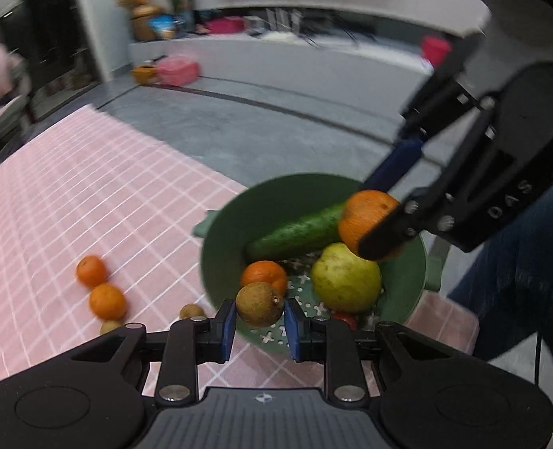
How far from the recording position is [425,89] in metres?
0.160

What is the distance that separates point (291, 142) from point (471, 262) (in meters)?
0.829

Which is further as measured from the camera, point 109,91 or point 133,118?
point 109,91

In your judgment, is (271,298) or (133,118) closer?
(271,298)

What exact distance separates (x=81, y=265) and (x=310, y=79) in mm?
1474

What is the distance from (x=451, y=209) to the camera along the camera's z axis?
0.332 ft

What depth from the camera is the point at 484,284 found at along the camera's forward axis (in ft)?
0.884

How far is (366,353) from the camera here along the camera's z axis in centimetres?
9.7

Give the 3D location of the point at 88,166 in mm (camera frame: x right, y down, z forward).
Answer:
(-382, -123, 514)

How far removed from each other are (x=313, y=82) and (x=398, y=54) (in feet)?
1.584

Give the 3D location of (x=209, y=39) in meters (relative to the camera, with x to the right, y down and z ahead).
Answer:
(-0.422, -1.209, 1.634)

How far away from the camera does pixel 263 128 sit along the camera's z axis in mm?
1313

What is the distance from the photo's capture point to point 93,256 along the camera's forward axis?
314 millimetres

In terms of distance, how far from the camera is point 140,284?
12.72 inches

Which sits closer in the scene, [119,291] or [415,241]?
[415,241]

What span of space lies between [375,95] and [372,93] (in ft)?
0.064

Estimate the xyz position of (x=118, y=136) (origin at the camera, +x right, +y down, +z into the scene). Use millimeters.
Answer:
(-352, -200, 582)

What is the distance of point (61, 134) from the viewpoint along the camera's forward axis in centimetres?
66.4

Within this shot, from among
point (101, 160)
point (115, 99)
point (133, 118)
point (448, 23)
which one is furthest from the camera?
point (115, 99)

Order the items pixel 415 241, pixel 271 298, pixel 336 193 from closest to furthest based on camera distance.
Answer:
pixel 271 298, pixel 415 241, pixel 336 193

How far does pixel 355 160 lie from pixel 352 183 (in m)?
0.865

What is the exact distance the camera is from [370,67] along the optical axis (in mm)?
1201

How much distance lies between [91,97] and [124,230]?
2.477m
